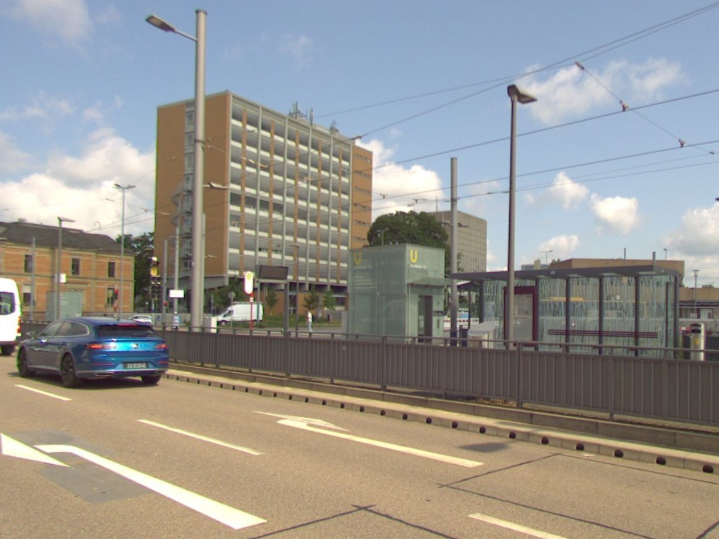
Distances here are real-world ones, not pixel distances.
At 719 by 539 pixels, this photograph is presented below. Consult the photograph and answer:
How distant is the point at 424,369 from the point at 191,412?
12.4 ft

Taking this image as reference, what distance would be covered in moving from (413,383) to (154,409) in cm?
429

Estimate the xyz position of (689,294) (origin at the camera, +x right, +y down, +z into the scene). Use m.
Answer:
(9.56, 0.67, 16.69)

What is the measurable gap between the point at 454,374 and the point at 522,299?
487 inches

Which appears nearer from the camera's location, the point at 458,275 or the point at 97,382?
the point at 97,382

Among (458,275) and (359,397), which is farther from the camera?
(458,275)

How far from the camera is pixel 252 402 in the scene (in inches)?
456

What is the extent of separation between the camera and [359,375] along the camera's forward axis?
11.0 meters

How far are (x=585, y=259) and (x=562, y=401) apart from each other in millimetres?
59262

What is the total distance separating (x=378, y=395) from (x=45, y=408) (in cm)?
534

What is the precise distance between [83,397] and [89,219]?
12350 mm

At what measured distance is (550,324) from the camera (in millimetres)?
19861

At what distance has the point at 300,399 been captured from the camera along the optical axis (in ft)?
37.4

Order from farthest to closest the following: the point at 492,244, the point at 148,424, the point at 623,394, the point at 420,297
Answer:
the point at 420,297
the point at 492,244
the point at 148,424
the point at 623,394

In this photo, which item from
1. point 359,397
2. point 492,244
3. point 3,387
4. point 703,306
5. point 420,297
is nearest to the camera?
point 359,397

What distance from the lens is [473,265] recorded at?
86.9ft

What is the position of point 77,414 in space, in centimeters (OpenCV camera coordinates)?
(-427, 217, 996)

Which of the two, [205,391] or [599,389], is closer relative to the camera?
[599,389]

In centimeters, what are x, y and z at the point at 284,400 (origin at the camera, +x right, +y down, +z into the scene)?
(-137, 242, 1178)

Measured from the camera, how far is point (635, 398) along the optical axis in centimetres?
719

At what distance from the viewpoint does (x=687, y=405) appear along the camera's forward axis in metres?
6.68

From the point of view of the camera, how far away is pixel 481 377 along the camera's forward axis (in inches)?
354

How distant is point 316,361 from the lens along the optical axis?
12.0m
